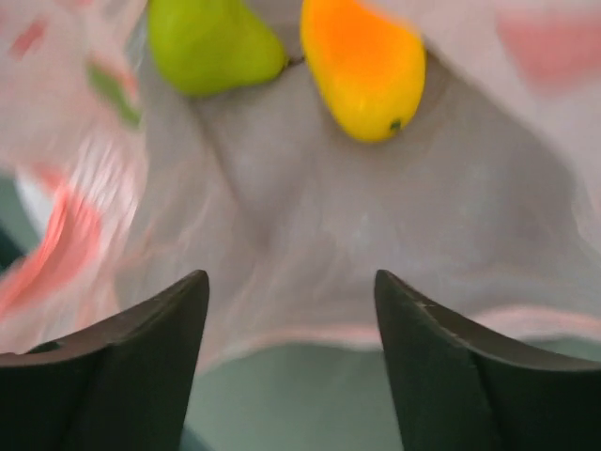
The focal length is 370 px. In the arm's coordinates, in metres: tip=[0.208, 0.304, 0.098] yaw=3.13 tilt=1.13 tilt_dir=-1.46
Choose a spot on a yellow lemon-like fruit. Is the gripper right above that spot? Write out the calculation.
Yellow lemon-like fruit: at (366, 56)
Spot straight below the gripper: (324, 293)
Offset right in the picture ≈ 0.033 m
Offset up in the picture ≈ 0.122 m
Picture right, in the arm's axes = (cos(yaw), sin(yaw)) = (cos(3.13), sin(3.13)) = (-1.000, 0.012)
Picture up, in the arm's axes = (-sin(yaw), cos(yaw)) = (-0.012, -1.000)
Move = offset right × picture right + offset up × picture up = 0.033 × (-1.000, 0.012) + 0.122 × (-0.012, -1.000) = (-0.034, -0.122) m
Target = tip + move = (0.208, 0.304) + (-0.034, -0.122) = (0.174, 0.182) m
Length of the move = √((-0.034)² + (-0.122)²) = 0.127 m
Lined up (within 0.02 m)? 0.127 ≥ 0.02, so no
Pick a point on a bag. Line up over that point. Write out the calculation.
Bag: at (474, 206)
Spot straight below the gripper: (324, 293)
Offset right in the picture ≈ 0.090 m
Offset up in the picture ≈ 0.049 m
Picture right, in the arm's axes = (cos(yaw), sin(yaw)) = (cos(3.13), sin(3.13)) = (-1.000, 0.012)
Picture up, in the arm's axes = (-sin(yaw), cos(yaw)) = (-0.012, -1.000)
Move = offset right × picture right + offset up × picture up = 0.090 × (-1.000, 0.012) + 0.049 × (-0.012, -1.000) = (-0.091, -0.048) m
Target = tip + move = (0.208, 0.304) + (-0.091, -0.048) = (0.117, 0.256) m
Length of the move = √((-0.091)² + (-0.048)²) = 0.103 m
Lined up already (within 0.02 m)? 0.103 ≥ 0.02, so no
